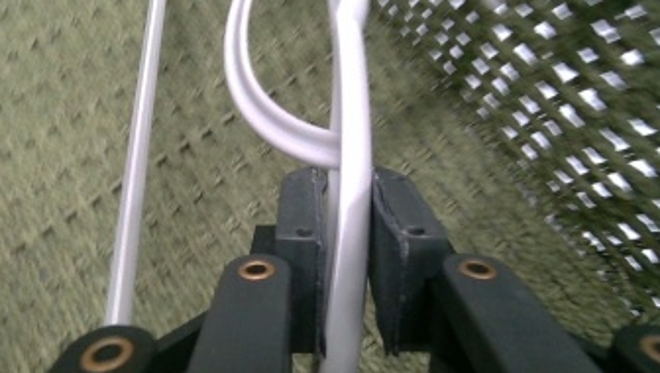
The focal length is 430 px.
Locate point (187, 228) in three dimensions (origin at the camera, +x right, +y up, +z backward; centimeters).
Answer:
(-6.6, -1.9, -19.2)

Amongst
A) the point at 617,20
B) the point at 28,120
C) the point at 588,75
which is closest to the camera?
the point at 617,20

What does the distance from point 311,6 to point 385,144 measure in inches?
3.49

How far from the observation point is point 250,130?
0.683 ft

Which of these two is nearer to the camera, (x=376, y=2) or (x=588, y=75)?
(x=588, y=75)

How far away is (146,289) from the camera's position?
18.3 centimetres

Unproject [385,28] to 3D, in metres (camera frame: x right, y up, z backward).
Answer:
(0.030, 0.085, -0.231)

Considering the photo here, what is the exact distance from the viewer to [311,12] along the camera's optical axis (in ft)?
0.761

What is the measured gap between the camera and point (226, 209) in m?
0.196

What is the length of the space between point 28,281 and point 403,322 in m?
0.180

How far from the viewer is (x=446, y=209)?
207 millimetres

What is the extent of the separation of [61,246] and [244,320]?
167 millimetres

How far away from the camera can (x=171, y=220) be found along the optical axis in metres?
0.193

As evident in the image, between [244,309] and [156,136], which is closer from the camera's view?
[244,309]

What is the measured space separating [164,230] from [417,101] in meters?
0.141

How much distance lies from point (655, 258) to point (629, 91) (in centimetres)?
7.7

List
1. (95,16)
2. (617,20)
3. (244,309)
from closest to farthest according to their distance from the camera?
1. (244,309)
2. (617,20)
3. (95,16)

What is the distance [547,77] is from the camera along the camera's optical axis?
0.547ft

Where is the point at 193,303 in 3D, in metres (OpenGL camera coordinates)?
(-0.060, -0.051, -0.183)

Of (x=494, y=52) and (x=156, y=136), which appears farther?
(x=156, y=136)

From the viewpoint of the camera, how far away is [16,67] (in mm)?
211

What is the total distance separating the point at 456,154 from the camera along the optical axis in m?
0.216

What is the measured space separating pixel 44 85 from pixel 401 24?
18.8 centimetres
